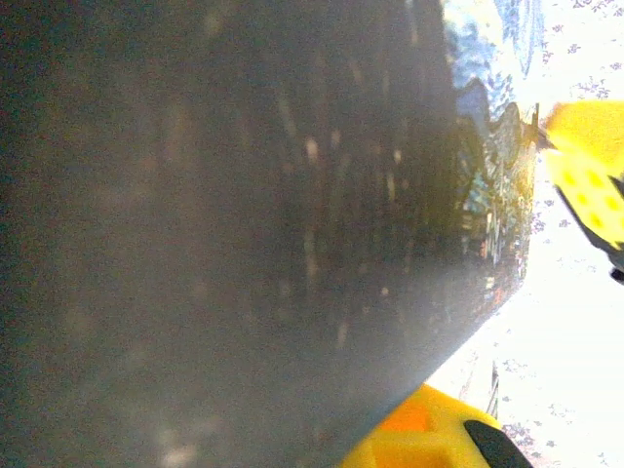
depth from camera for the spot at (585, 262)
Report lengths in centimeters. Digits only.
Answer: 53.0
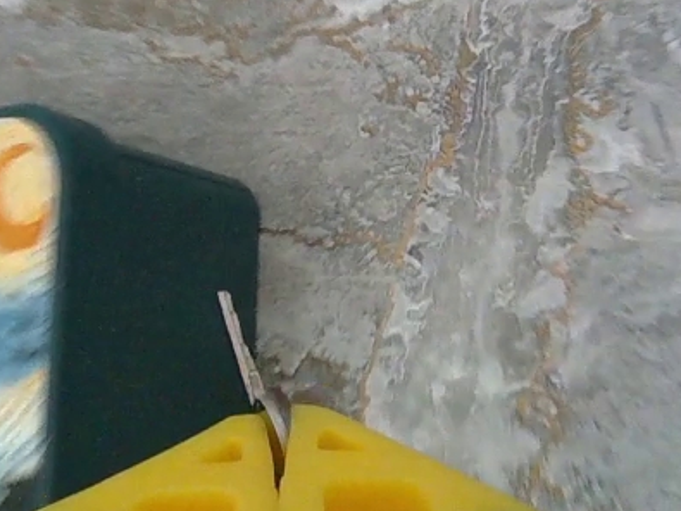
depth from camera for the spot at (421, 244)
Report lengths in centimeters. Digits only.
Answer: 16.6
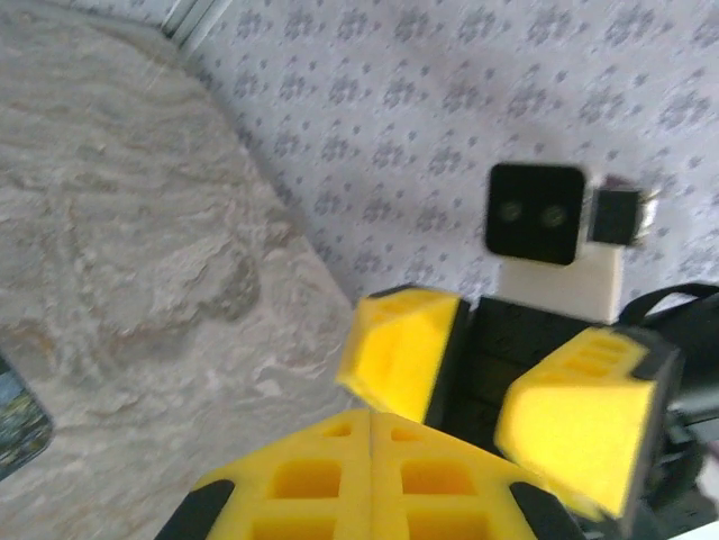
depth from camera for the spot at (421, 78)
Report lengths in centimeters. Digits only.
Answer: 60.7
